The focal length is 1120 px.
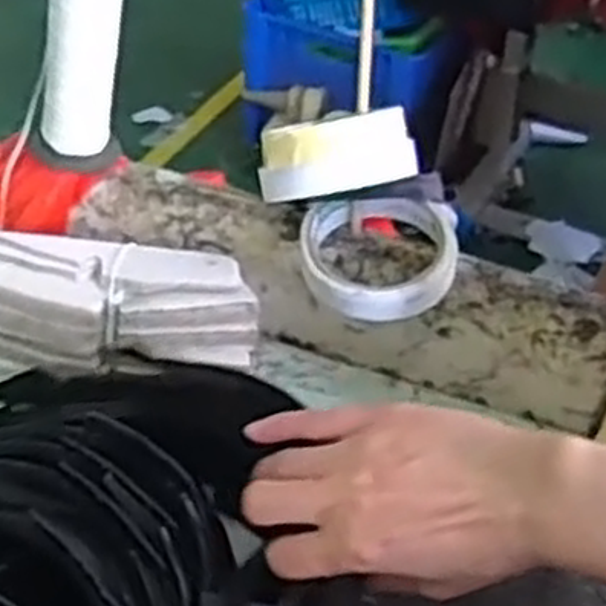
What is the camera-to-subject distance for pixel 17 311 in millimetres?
674

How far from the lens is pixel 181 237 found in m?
0.754

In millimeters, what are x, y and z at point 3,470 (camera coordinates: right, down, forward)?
(-139, 78, 522)

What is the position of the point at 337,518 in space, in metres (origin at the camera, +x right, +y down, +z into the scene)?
(0.014, 0.090, 0.464)

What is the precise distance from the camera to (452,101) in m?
2.751

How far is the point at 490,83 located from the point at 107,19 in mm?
2233

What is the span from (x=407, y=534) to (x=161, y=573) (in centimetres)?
11.2

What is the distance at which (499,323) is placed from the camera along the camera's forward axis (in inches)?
27.61

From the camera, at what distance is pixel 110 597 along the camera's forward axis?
47.1cm

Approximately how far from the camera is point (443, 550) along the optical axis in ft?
1.464

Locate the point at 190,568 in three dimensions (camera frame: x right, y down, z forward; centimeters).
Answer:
(-4.9, 11.7, 48.8)

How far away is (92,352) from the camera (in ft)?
2.218

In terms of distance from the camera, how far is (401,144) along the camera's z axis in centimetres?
69.0

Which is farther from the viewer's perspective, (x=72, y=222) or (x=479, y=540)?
(x=72, y=222)

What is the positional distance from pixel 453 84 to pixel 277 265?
2.038 metres

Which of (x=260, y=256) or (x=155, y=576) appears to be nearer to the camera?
(x=155, y=576)

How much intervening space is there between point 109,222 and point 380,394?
0.718 feet

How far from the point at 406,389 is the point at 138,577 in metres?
0.290

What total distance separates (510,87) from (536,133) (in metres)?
0.143

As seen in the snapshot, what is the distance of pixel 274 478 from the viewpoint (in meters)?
0.489
